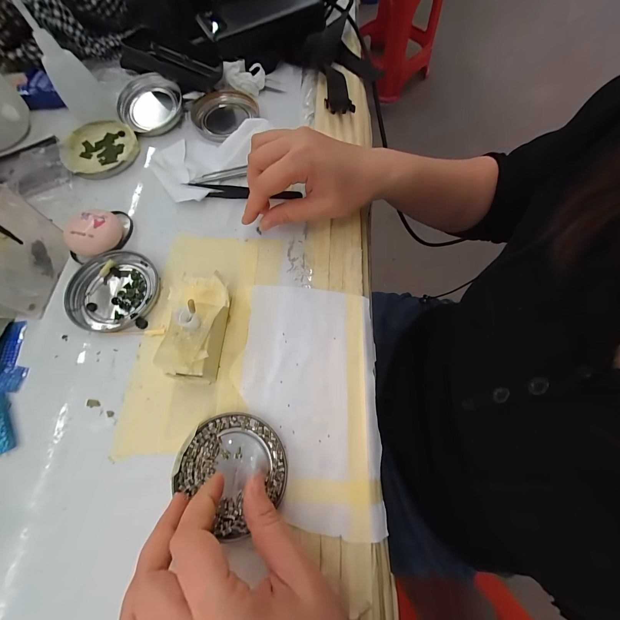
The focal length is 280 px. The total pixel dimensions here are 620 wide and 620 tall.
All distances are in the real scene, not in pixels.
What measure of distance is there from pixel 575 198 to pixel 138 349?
32.8cm

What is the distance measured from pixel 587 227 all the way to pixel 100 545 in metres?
0.363

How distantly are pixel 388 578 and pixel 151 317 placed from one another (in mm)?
270

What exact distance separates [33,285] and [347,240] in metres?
0.294

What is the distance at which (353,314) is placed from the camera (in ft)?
0.839

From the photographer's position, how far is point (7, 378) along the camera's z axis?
0.236m

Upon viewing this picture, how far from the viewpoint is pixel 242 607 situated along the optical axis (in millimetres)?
124

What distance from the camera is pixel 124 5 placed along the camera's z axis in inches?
15.18

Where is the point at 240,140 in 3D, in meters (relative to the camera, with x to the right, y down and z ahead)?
(-0.076, -0.186, 0.312)

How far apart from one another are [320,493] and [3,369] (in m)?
0.279

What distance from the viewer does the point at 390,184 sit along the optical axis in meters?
0.252

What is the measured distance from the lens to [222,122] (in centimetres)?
35.6

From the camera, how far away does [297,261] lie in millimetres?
276

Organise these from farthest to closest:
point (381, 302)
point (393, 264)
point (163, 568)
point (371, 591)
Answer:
1. point (393, 264)
2. point (381, 302)
3. point (371, 591)
4. point (163, 568)

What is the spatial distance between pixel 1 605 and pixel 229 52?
21.57 inches

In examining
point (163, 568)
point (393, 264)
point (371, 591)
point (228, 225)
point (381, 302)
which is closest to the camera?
point (163, 568)

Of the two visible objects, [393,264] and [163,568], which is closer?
[163,568]

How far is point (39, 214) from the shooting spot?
289 mm

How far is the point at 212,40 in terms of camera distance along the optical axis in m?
0.337

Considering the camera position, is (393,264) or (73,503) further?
(393,264)

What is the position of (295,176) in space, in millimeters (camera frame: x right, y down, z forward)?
(-12, -107, 228)

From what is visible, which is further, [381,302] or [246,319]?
[381,302]

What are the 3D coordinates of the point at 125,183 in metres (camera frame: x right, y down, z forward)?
(-0.201, -0.138, 0.310)
